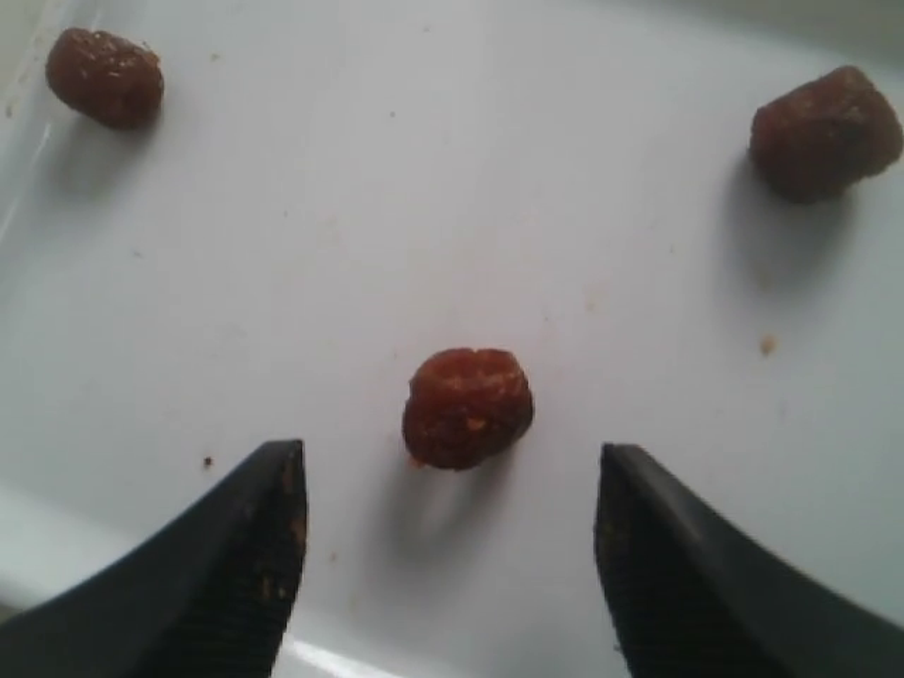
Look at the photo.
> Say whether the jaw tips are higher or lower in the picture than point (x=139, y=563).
higher
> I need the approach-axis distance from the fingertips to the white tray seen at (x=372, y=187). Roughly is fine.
7 cm
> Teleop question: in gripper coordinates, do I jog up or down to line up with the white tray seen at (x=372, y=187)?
up
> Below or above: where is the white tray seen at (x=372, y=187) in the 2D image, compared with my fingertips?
above
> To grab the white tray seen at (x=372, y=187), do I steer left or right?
left
